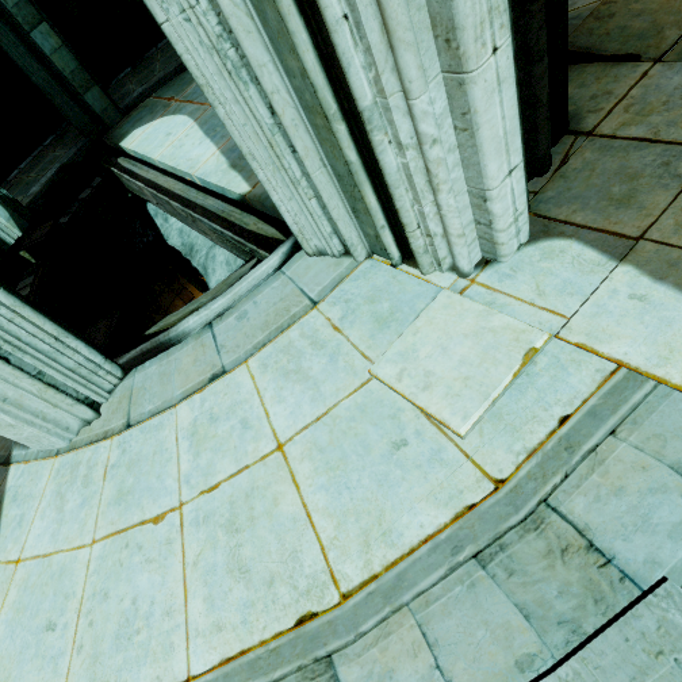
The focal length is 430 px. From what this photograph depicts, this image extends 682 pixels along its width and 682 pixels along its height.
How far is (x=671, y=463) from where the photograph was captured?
1999 mm

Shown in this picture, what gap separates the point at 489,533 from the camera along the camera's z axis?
2110 mm

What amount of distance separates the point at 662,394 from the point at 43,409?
14.7 ft

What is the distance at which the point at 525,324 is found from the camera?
104 inches

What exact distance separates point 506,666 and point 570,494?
818 millimetres

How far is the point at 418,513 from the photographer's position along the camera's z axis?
2.30 metres

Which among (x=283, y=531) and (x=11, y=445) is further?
(x=11, y=445)

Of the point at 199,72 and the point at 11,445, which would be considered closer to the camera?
the point at 199,72

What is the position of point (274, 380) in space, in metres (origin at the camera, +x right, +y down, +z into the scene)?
(-0.52, 0.32, 3.31)

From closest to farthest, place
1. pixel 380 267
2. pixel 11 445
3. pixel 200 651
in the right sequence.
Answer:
pixel 200 651
pixel 380 267
pixel 11 445

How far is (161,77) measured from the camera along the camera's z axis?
32.4ft

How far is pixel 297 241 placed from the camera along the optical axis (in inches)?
164

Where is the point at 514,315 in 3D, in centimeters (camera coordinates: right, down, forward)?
(108, -14, 278)

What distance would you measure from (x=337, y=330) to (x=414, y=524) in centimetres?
156

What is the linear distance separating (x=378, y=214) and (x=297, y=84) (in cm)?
92

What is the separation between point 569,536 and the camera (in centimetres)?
198

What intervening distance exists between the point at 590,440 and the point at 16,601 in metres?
4.14

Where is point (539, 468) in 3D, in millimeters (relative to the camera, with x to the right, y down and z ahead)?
(1002, 656, 2199)

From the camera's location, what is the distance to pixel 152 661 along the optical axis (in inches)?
94.1

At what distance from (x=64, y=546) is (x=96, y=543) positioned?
14.4 inches

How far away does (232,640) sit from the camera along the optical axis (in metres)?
2.28

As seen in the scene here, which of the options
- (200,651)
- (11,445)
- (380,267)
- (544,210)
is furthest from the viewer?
(11,445)

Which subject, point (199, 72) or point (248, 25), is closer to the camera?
point (248, 25)
